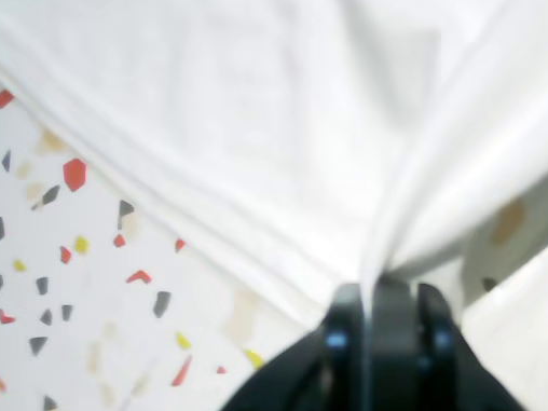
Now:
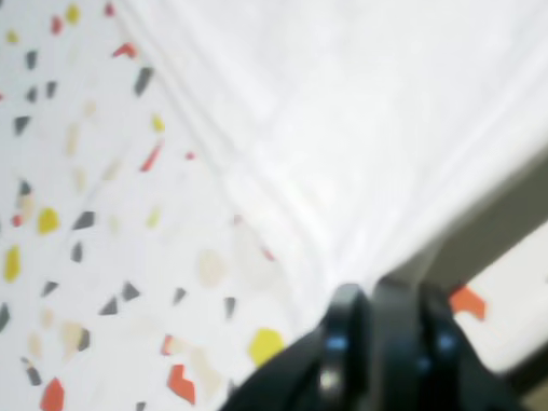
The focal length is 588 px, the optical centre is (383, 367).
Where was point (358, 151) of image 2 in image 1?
hidden
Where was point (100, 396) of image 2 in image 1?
out of view
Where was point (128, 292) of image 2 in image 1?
out of view
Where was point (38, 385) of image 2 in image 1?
out of view
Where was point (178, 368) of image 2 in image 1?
out of view
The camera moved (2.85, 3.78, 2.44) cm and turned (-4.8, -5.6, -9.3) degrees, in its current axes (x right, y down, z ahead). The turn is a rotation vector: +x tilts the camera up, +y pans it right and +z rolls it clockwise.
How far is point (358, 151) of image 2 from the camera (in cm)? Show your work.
Match in image 1: hidden, so can't triangulate
Estimated depth ≈ 15.0 cm
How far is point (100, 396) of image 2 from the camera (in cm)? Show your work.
Match in image 1: out of view, so can't triangulate
Estimated depth ≈ 20.0 cm
